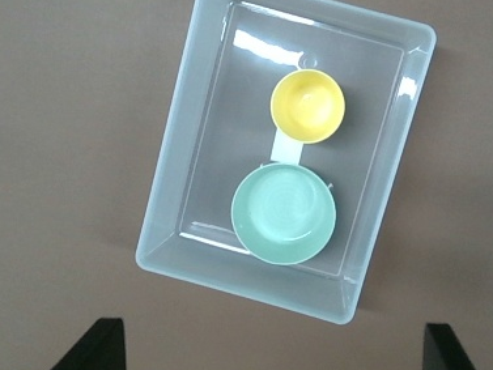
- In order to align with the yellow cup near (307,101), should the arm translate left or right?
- Right.
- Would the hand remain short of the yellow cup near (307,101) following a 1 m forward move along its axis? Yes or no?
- No.
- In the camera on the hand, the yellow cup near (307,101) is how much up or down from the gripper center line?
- 0.092 m up.
